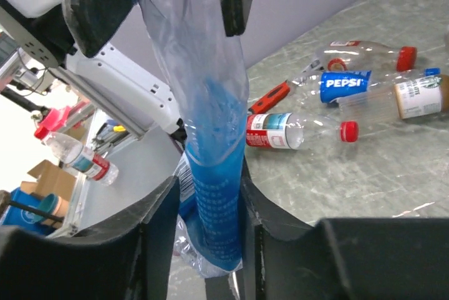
To grab the blue cap @ 434,71, do I steer left or right? Tell me briefly.
=> For the blue cap @ 434,71, it's right.
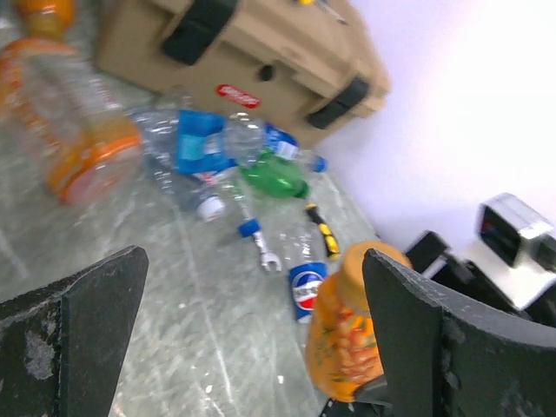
To grab the orange bottle @ 341,354, do I steer left or right? Tell me briefly.
=> For the orange bottle @ 341,354, it's right.
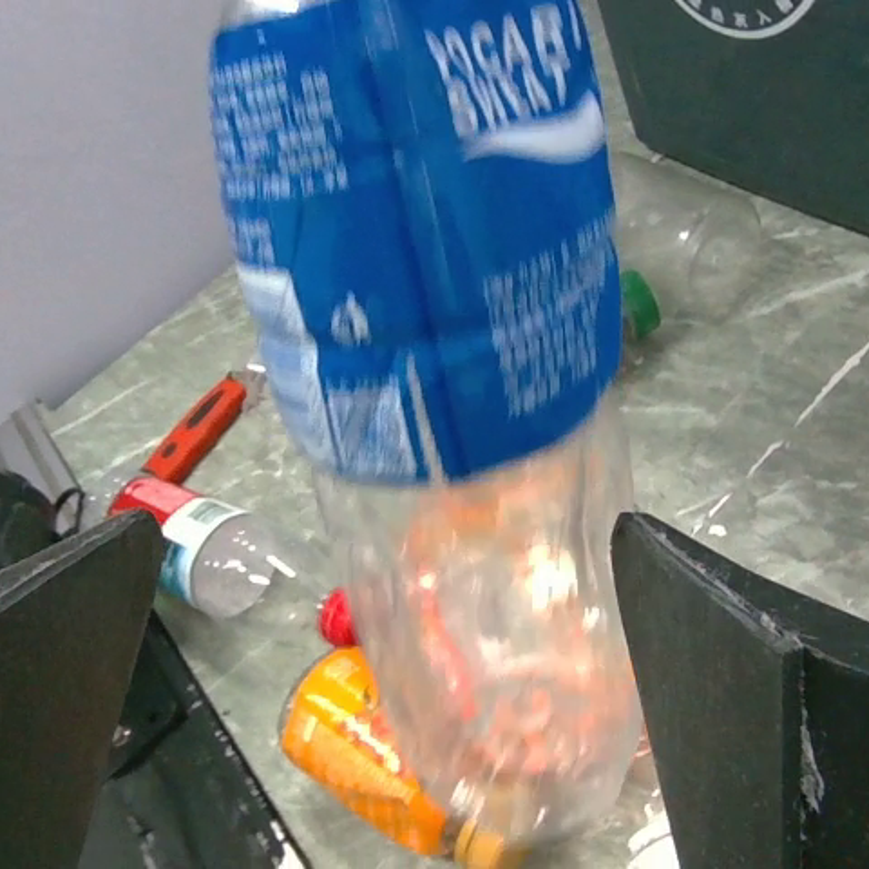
To grab the small orange bottle @ 335,741, do I steer left or right? Tell me briefly.
=> For the small orange bottle @ 335,741, it's left.
